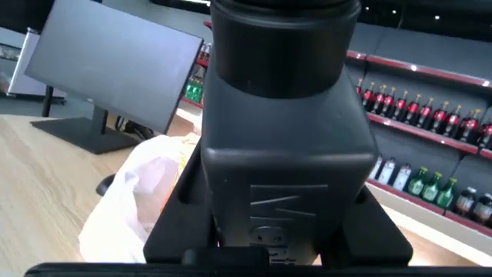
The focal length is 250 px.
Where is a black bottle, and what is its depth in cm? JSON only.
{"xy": [467, 198], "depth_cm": 152.7}
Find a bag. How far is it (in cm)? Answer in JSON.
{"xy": [121, 219], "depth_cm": 38.0}
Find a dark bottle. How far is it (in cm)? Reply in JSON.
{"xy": [424, 115], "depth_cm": 189.1}
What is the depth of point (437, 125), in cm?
185.0
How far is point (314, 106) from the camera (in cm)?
6.0
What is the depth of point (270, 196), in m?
0.06
